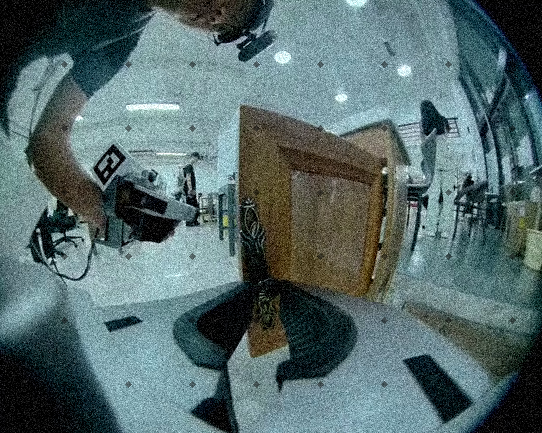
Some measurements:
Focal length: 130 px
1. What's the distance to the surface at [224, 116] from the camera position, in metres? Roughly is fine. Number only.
2.5
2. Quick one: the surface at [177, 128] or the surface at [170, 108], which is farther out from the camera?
surface at [177, 128]
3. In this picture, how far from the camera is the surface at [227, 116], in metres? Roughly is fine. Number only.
2.5
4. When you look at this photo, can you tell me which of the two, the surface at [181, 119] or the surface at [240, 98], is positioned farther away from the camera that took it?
surface at [181, 119]
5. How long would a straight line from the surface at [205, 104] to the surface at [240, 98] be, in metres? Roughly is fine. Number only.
0.9
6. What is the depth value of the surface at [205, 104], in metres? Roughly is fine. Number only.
2.1
